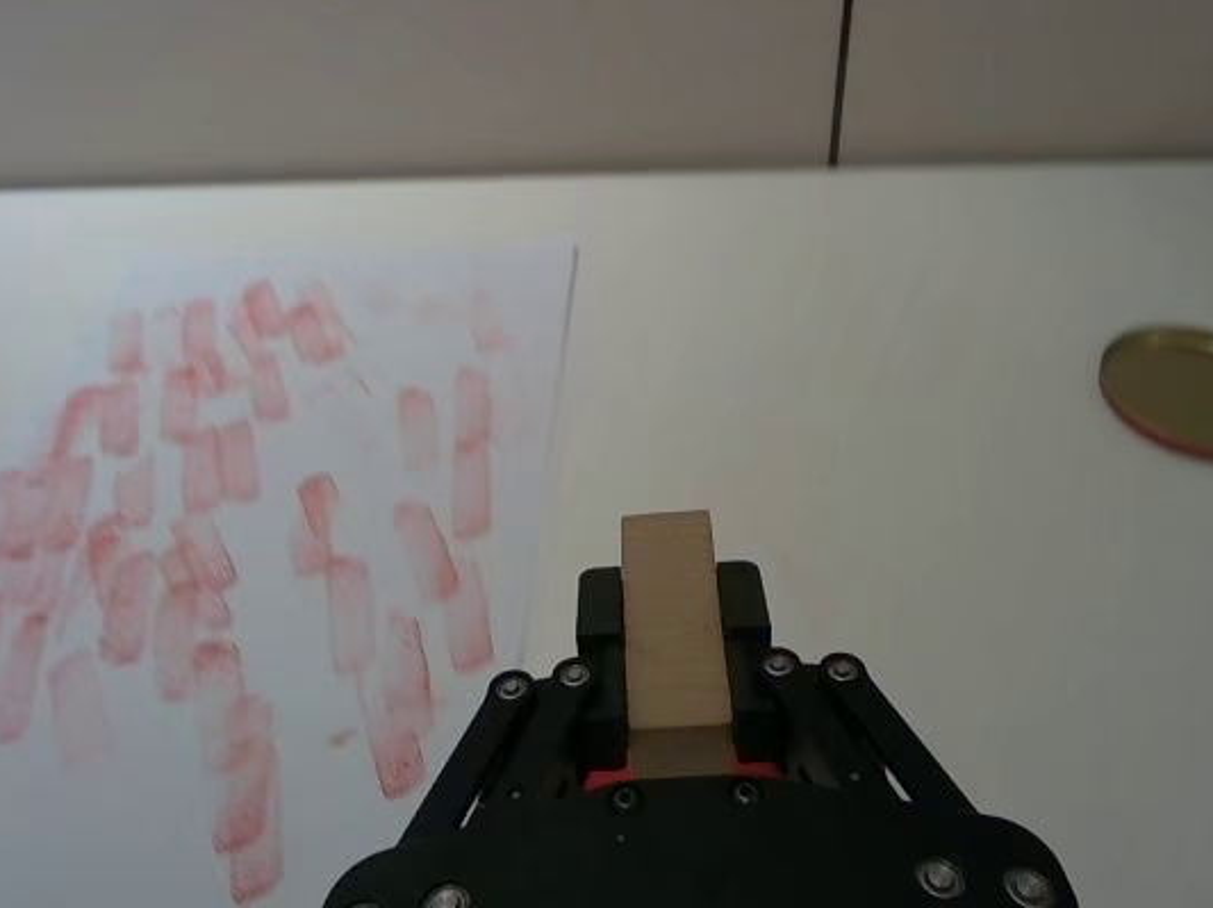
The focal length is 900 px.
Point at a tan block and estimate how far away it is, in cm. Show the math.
Position in the image: (670, 647)
Opposite edges: (625, 647), (725, 641)
Size in pixels = sqrt((725 - 625)**2 + (647 - 641)**2) = 100 px
True size ~ 1.7 cm
Depth = focal length * true size / size in pixels = 900 * 1.7 / 100 = 15.3 cm
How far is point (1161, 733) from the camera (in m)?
0.247
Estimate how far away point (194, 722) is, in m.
0.262
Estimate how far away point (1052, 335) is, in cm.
34.9
